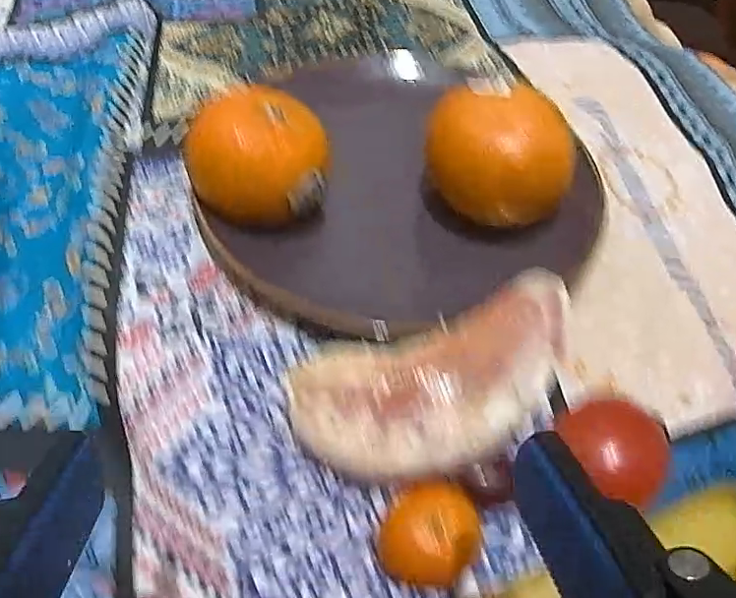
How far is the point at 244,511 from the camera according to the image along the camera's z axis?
0.187 metres

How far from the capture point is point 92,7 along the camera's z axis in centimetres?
35.4

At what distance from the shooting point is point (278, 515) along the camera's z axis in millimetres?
189

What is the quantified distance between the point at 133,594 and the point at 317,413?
0.282ft

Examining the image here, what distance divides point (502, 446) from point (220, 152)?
0.499 ft

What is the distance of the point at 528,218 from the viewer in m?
0.261

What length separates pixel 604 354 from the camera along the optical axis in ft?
0.796

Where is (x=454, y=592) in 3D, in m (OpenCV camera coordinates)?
(0.030, 0.096, 0.181)

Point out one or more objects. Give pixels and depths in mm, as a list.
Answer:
- brown plate (390, 273): 252 mm

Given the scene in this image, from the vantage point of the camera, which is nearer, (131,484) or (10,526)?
(10,526)

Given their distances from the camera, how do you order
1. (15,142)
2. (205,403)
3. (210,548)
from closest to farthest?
(210,548)
(205,403)
(15,142)

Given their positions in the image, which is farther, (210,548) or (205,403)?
(205,403)

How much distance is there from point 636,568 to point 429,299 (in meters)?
0.174

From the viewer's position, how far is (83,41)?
0.342 meters

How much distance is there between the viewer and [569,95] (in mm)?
354

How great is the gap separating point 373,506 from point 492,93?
17.4cm

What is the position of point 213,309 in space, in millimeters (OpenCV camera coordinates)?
(-61, 4, 232)

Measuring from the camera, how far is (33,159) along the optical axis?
0.278 metres
